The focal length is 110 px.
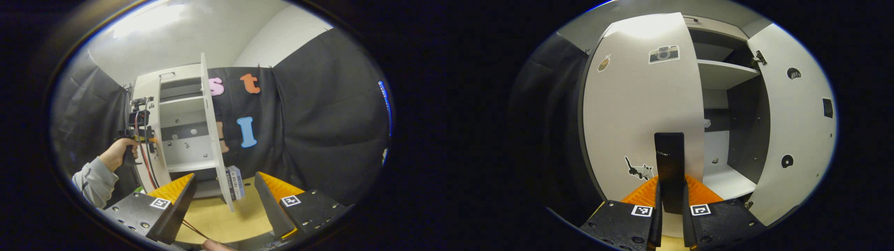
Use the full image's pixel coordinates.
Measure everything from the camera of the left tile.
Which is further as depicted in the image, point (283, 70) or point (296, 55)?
point (283, 70)

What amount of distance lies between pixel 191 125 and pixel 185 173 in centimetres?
43.9

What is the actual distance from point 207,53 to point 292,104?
79.99 inches

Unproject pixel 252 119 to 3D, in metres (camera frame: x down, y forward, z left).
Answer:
(-0.095, 1.029, -0.267)

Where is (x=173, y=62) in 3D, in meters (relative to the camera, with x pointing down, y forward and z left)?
(-1.618, 1.812, 1.093)

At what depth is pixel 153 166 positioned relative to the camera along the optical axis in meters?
0.449

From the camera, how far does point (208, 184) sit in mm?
714

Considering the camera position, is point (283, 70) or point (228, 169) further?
point (283, 70)

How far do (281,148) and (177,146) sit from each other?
992 mm

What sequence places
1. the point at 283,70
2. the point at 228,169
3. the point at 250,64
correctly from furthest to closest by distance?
the point at 250,64 → the point at 283,70 → the point at 228,169

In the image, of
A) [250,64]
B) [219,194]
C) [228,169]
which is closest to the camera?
[219,194]

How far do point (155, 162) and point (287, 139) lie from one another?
1.118 metres

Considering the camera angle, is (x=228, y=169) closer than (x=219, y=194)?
No

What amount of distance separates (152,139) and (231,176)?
51.2cm

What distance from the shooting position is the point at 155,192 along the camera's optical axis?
0.082 meters

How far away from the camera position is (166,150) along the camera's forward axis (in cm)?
80.9

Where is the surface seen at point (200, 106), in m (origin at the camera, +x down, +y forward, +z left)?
(-0.181, 0.804, 0.176)

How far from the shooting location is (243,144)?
3.299 feet

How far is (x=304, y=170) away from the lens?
76.9cm

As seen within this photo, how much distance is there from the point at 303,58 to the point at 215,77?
36.05 inches

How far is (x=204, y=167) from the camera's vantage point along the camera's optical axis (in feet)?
1.856

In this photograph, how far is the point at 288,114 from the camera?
3.137 ft

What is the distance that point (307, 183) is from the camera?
2.376 ft
